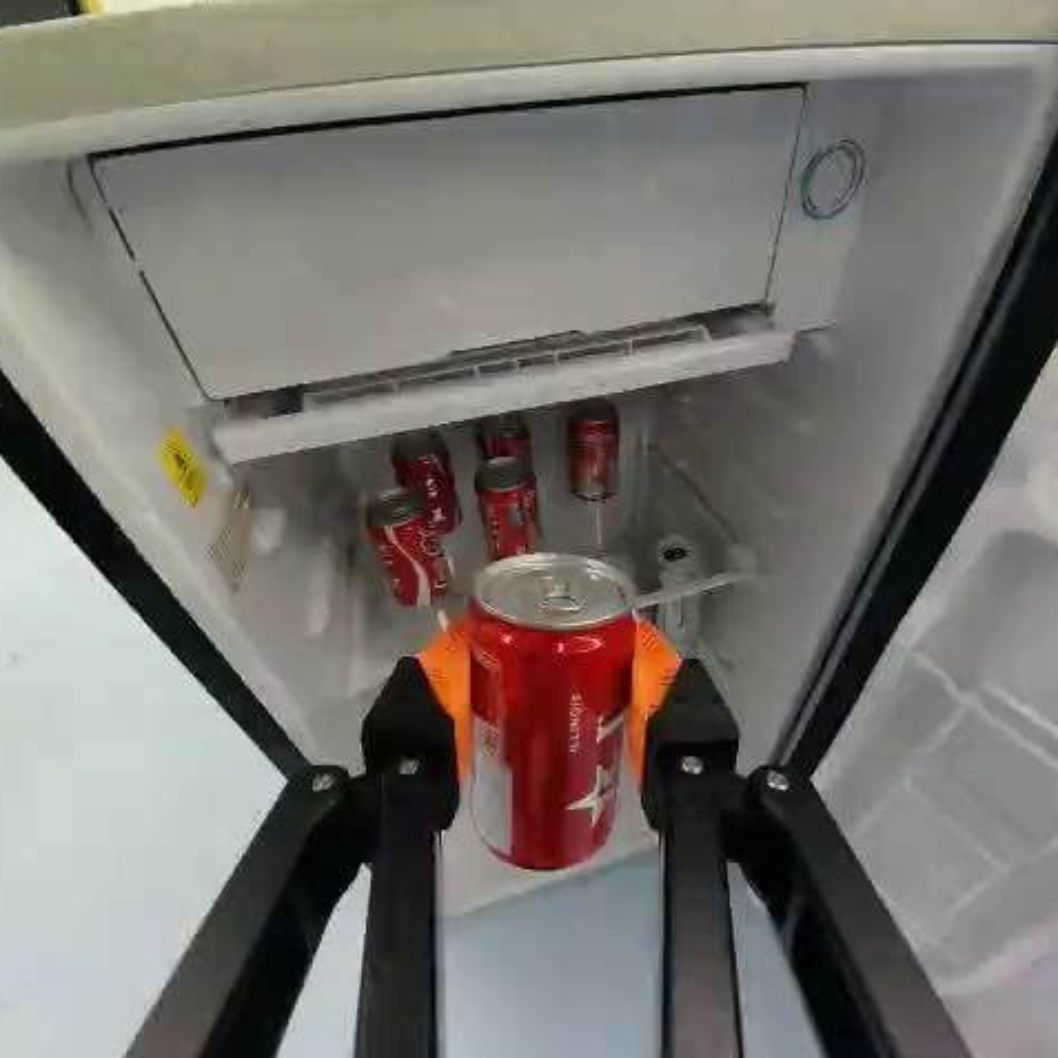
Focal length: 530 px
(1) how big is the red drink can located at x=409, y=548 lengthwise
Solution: Looks like 11.8 centimetres.
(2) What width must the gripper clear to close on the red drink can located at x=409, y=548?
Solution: It's about 5.3 centimetres across.
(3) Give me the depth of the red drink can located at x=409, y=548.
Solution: It's roughly 48.4 centimetres from the lens.
